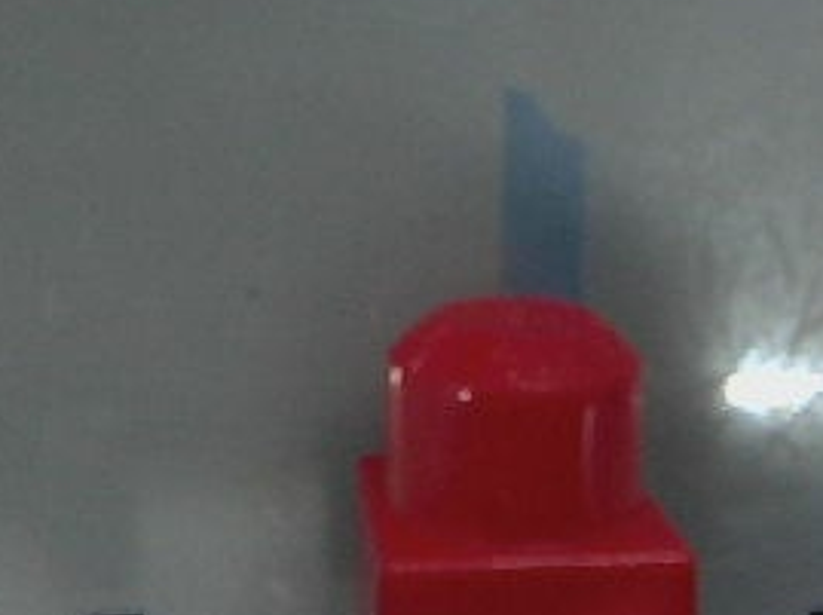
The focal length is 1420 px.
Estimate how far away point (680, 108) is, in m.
0.167
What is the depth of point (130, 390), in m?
0.166
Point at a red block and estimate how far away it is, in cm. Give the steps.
Location: (530, 576)
Opposite edges: (374, 590), (692, 590)
Span in pixels = 692 - 374 = 318 px
Physical span ~ 3.1 cm
Depth = focal length * physical span / span in pixels = 1420 * 3.1 / 318 = 13.8 cm
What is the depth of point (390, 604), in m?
0.135
